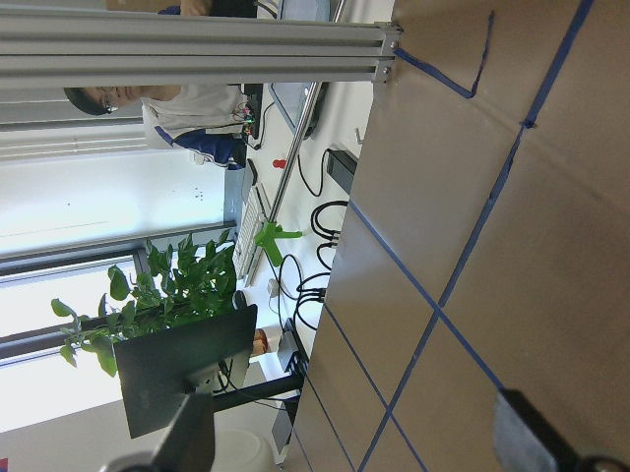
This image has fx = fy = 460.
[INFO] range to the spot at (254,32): 0.469 m
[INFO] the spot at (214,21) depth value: 0.451 m
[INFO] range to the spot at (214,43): 0.458 m
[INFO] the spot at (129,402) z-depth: 1.095 m
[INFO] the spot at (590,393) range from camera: 0.401 m
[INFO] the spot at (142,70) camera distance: 0.446 m
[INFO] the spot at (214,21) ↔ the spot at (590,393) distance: 0.493 m
